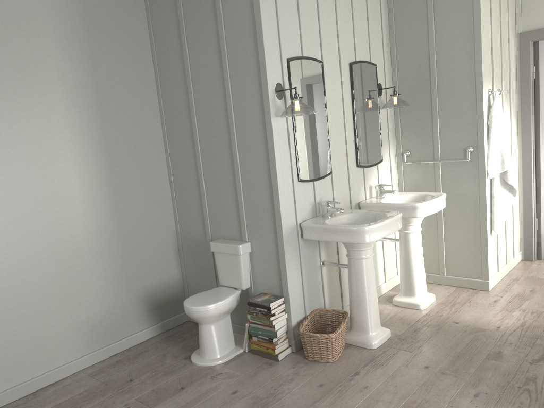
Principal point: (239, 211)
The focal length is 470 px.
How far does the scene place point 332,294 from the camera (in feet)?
12.0

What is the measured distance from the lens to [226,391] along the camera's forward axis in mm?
2909

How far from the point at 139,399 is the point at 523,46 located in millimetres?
4491

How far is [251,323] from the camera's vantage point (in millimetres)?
3308

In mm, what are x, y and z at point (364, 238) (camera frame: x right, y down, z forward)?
(791, 170, 2972)

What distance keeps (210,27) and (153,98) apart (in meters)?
0.80

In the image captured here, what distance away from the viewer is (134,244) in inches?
147

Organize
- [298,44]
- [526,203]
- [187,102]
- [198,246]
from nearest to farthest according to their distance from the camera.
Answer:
1. [298,44]
2. [187,102]
3. [198,246]
4. [526,203]

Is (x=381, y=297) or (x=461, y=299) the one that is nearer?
(x=461, y=299)

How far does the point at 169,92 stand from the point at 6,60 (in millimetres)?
1192

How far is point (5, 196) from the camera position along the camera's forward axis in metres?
3.02

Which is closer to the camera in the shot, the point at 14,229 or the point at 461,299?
the point at 14,229

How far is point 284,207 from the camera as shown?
319cm

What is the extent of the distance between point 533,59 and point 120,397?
4600 millimetres

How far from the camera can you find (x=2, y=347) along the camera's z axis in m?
3.03

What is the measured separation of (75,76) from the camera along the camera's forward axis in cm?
333

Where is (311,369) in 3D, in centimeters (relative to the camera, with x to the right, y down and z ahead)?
(47, 103, 306)

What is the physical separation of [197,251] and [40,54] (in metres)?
1.84

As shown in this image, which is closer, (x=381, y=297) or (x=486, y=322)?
(x=486, y=322)

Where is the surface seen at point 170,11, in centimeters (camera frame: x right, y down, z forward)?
(-51, -151, 355)

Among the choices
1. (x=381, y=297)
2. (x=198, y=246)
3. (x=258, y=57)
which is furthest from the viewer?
(x=381, y=297)

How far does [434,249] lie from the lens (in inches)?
169

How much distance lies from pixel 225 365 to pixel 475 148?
2679 mm
